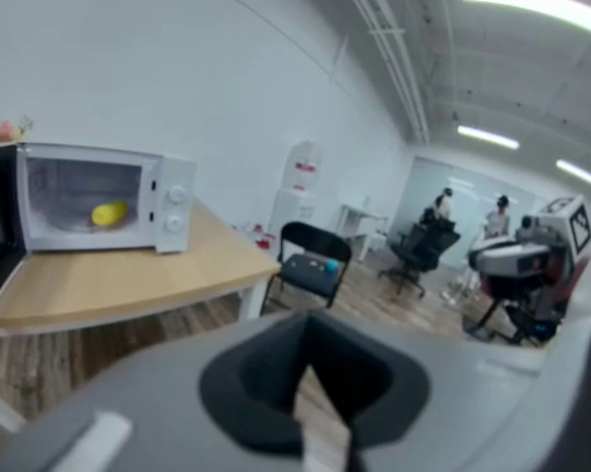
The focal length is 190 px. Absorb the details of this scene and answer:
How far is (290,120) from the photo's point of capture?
4.961ft

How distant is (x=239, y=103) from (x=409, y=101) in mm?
2872

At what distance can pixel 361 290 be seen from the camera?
6.710 feet

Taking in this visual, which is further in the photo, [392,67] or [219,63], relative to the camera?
[392,67]

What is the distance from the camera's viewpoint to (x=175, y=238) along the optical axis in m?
0.45

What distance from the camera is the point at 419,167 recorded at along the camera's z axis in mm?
4148

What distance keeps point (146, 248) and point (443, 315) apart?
2.80 m

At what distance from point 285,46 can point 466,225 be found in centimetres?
512.6

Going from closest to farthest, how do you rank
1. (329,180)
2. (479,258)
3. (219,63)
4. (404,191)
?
(479,258) < (219,63) < (329,180) < (404,191)

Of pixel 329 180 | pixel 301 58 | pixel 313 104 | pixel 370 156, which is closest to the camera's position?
pixel 301 58

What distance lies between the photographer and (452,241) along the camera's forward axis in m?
2.04

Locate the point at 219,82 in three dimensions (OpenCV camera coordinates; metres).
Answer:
(-0.505, -0.973, 0.967)

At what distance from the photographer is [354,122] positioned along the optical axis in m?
2.24

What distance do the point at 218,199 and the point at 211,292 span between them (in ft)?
3.46

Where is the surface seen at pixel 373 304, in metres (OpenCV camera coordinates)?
(0.803, 0.721, 1.855)

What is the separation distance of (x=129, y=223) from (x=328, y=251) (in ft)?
2.91

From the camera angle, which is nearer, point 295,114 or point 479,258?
point 479,258

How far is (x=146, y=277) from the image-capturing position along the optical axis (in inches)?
14.13

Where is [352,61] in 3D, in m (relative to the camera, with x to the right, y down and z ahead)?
(0.677, -2.115, 1.716)

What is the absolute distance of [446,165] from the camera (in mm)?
3748

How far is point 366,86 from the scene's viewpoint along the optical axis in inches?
83.22

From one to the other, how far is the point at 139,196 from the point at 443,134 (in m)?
5.78

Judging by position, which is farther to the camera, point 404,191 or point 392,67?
point 404,191
